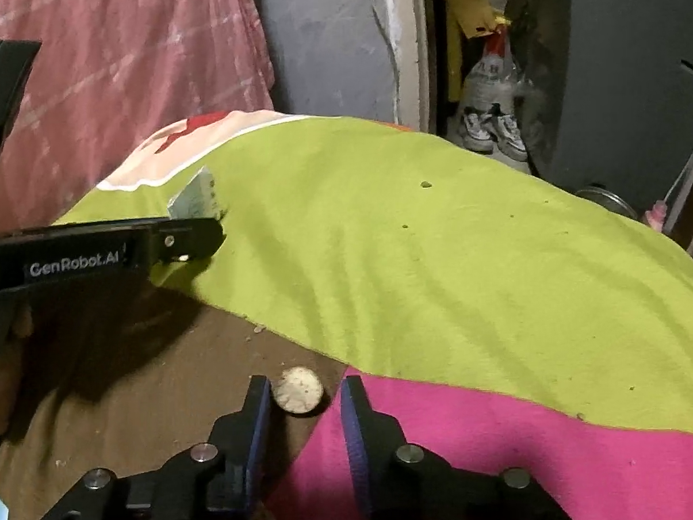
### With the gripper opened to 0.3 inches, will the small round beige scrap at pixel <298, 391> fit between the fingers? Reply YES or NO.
NO

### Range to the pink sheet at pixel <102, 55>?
259 millimeters

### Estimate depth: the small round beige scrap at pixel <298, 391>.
121 millimeters

